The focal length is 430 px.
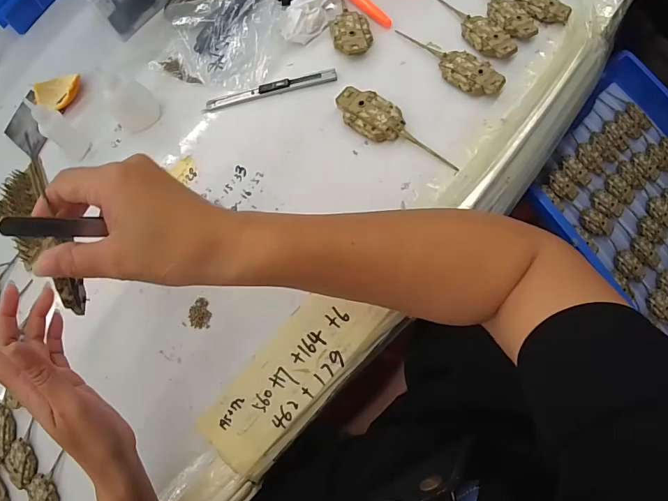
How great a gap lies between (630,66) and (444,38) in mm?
510

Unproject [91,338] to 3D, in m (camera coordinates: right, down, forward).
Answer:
(-0.233, 0.089, 0.357)

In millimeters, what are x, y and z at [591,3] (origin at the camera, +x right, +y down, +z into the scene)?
(286, -277, 358)

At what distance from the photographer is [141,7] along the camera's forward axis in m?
0.424

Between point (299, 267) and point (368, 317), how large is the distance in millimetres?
114

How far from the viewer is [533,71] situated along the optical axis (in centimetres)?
34.5

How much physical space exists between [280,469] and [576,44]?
22.89 inches

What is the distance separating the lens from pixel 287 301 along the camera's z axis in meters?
0.335

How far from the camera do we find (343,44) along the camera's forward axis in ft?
1.202

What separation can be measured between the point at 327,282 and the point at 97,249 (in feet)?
0.410

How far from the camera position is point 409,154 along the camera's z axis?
343 millimetres

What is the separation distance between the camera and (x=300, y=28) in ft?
1.236

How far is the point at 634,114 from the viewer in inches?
23.92

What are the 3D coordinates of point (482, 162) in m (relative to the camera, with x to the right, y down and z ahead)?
(0.120, -0.071, 0.327)

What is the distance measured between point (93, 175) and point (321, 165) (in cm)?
20.1

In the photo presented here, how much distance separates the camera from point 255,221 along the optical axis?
216 millimetres

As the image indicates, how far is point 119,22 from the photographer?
42.2 cm
